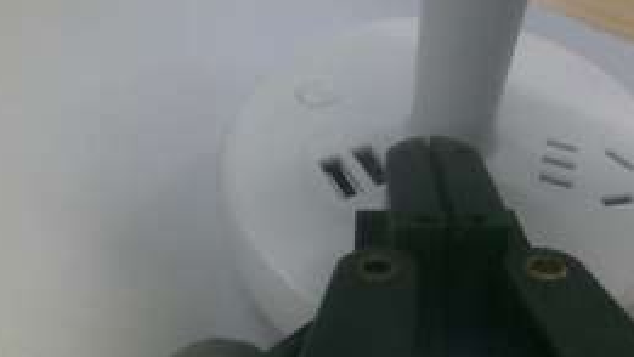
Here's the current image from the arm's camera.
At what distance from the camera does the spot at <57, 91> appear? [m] 0.198 metres
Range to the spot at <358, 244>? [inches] 3.3 inches
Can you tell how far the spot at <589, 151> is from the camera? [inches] 4.8 inches
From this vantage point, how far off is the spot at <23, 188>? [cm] 16.7 centimetres
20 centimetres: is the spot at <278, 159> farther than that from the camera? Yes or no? no
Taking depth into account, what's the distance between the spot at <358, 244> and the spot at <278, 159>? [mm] 50 millimetres
